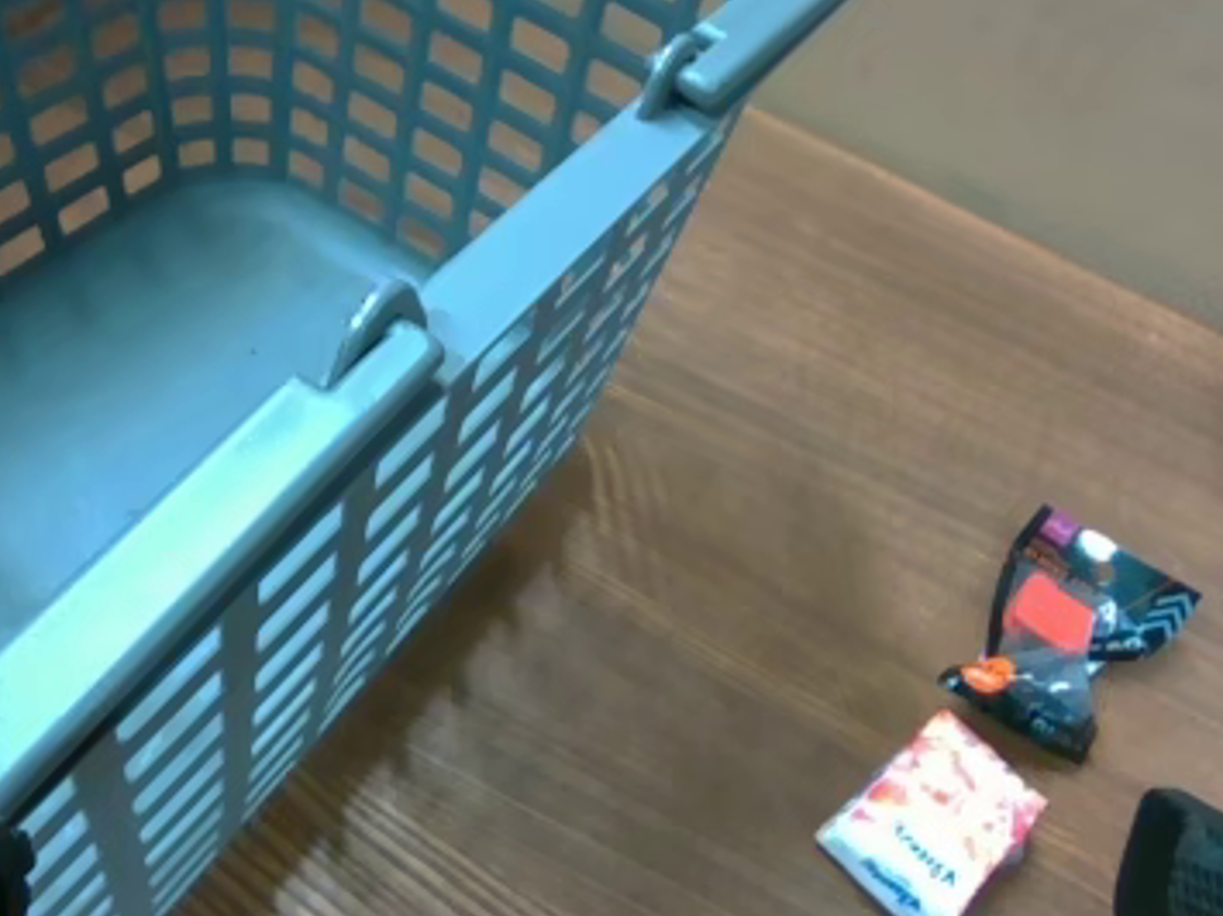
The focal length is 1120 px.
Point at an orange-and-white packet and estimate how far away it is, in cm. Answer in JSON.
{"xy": [942, 817], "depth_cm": 40.9}
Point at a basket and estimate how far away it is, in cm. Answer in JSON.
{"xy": [84, 184], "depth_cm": 48.3}
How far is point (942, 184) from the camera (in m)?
0.706
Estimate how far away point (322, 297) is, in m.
0.513
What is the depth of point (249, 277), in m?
0.509
